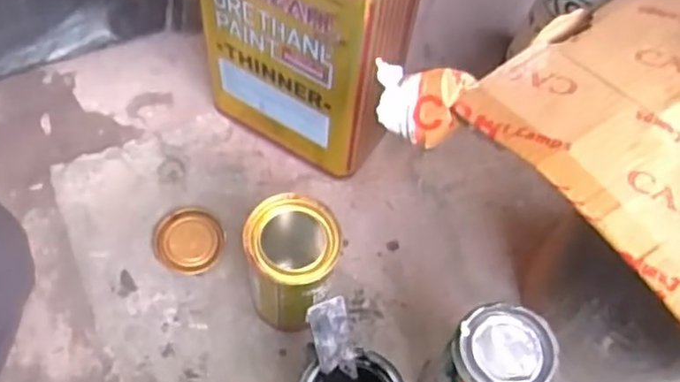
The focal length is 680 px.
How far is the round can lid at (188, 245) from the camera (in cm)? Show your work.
Edge pixels: (152, 241), (224, 241)
Actual size: about 6.7 cm
Size in the image = 224 - 152 = 72 px
Distance = focal length * actual size / size in the image = 680 * 6.7 / 72 = 63.3 cm
